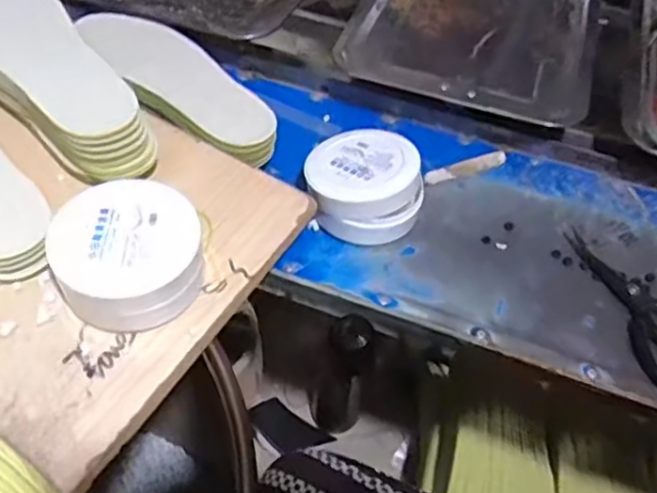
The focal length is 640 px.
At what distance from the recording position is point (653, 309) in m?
0.552

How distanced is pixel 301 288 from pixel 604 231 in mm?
303

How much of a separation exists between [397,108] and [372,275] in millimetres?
234

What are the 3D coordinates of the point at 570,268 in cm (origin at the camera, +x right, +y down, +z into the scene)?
(22.6, 2.1, 59.6)

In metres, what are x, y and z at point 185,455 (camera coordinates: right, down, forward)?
(-0.189, 0.277, 0.844)

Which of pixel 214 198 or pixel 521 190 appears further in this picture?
pixel 521 190

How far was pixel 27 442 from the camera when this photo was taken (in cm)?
40.3

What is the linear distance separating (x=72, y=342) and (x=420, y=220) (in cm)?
32.1

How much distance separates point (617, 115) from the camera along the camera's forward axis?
0.693 meters

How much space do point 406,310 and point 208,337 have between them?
17.0cm

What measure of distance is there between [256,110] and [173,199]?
17.4cm

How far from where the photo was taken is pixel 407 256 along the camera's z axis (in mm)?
580

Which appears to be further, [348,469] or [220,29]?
[220,29]

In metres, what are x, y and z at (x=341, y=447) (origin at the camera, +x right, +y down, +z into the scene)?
(0.021, 0.325, 1.035)

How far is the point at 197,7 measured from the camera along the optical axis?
2.517ft

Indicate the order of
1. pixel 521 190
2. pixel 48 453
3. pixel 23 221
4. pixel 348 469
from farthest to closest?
pixel 521 190
pixel 348 469
pixel 23 221
pixel 48 453

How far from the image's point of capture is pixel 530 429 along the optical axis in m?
0.850

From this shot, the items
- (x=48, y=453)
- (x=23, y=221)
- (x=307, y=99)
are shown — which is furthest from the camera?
(x=307, y=99)

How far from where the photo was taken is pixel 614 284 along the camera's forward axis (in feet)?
1.890

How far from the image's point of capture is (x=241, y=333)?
1.003 metres

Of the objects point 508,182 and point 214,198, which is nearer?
point 214,198

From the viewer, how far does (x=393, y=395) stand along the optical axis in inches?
42.31

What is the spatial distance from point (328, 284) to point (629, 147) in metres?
0.378
